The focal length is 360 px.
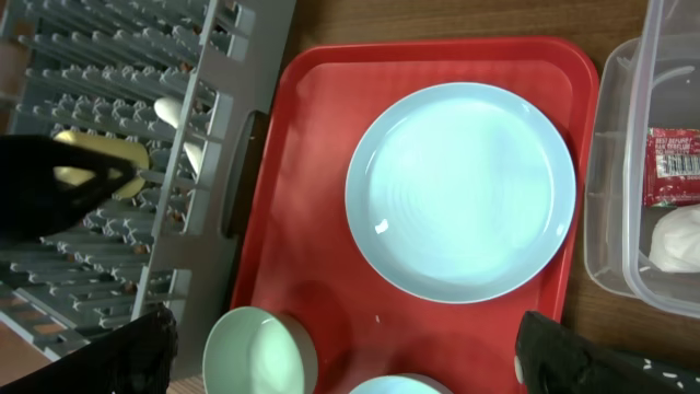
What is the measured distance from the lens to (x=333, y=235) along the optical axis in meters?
0.355

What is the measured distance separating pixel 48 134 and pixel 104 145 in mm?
276

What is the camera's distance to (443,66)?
0.331 m

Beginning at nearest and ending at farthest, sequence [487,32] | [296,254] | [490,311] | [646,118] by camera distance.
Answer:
[646,118], [490,311], [487,32], [296,254]

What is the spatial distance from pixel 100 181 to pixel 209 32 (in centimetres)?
16.7

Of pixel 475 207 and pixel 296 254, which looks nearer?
pixel 475 207

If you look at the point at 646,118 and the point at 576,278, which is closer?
the point at 646,118

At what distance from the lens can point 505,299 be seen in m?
0.283

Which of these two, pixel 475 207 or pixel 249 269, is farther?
pixel 249 269

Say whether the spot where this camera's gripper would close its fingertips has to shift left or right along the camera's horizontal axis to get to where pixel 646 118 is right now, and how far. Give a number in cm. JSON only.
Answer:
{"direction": "right", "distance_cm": 15.3}

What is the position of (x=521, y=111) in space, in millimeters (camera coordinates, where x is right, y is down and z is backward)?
(141, -69, -286)

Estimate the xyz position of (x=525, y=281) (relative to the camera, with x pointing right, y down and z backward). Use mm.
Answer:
(131, 63, -259)

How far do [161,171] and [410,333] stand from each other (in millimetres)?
365

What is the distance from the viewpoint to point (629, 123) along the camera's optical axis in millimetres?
182

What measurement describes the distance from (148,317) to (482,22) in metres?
0.349

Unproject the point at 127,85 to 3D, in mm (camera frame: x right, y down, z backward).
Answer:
(-280, -140, -449)

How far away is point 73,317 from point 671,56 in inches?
22.59

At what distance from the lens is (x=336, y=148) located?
368 millimetres

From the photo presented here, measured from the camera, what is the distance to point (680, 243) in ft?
0.702

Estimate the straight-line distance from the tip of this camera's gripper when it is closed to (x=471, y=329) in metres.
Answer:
0.233

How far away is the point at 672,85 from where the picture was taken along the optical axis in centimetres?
25.0

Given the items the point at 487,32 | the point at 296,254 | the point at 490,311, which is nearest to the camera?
the point at 490,311

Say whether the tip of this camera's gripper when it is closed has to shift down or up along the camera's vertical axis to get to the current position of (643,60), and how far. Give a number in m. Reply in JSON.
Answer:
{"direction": "up", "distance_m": 0.104}

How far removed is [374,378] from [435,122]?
9.33 inches

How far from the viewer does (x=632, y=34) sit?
0.272 meters

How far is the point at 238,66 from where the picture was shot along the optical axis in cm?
37.2

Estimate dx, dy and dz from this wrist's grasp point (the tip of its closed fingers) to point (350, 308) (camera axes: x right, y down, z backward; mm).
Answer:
(4, 72, -242)
